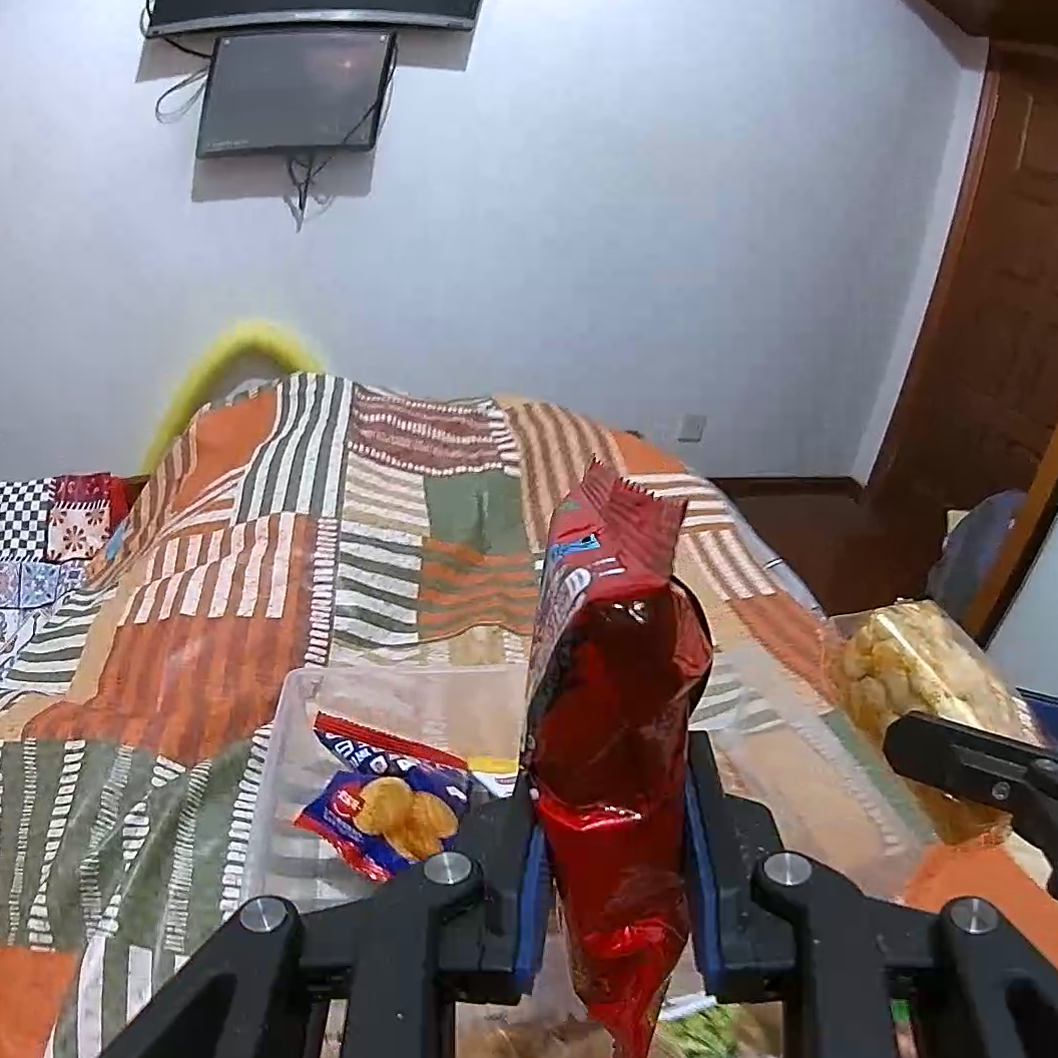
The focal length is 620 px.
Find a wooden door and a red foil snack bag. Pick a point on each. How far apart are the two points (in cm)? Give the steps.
Wooden door: at (1023, 349), depth ≈ 154.7 cm
Red foil snack bag: at (620, 747), depth ≈ 8.9 cm
Offset across the image ≈ 151.4 cm
Depth offset = 154.7 - 8.9 = 145.8 cm
Total distance = sqrt(offset across the image^2 + depth offset^2) = sqrt(151.4^2 + 145.8^2) = 210.2 cm
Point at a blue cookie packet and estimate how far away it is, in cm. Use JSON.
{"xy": [379, 814], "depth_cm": 22.2}
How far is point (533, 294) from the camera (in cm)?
140.2
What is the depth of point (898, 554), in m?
2.045
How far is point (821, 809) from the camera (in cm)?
32.0
